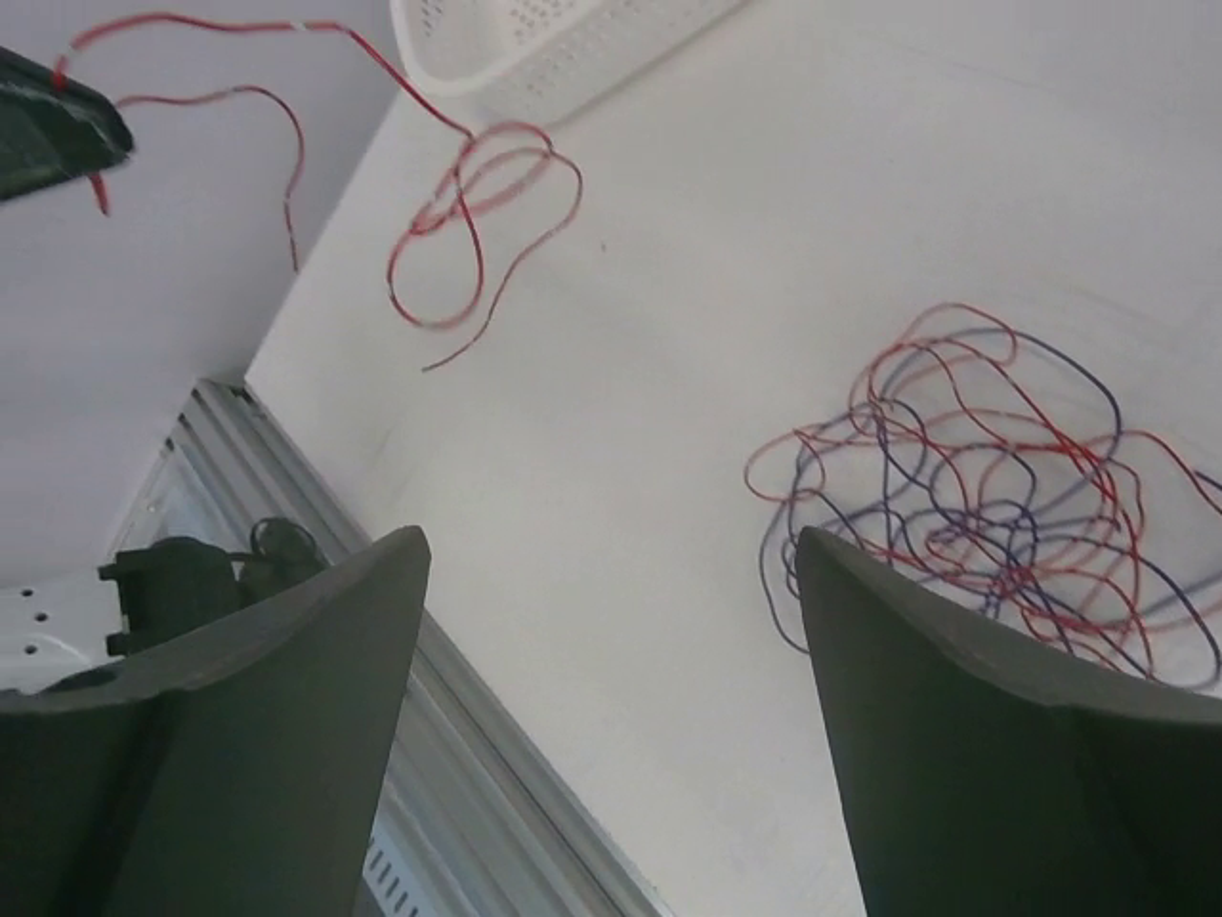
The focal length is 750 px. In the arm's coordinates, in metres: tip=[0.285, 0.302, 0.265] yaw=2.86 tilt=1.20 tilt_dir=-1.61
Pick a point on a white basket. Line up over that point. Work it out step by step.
White basket: at (524, 58)
Spot straight below the gripper: (888, 600)
Offset right in the image ≈ -0.164 m
Offset up in the image ≈ 0.321 m
Image right, in the arm's axes = (cos(yaw), sin(yaw)) = (cos(2.86), sin(2.86)) = (-0.961, 0.278)
Image up, in the arm's axes = (-sin(yaw), cos(yaw)) = (-0.278, -0.961)
Move = offset right · image right + offset up · image up = -0.164 · (-0.961, 0.278) + 0.321 · (-0.278, -0.961) = (0.068, -0.354) m
New position = tip + move = (0.285, 0.302) + (0.068, -0.354) = (0.353, -0.052) m
Length of the move = √(0.068² + (-0.354)²) = 0.360 m
Lined up before moving (within 0.02 m)? 0.360 ≥ 0.02, so no
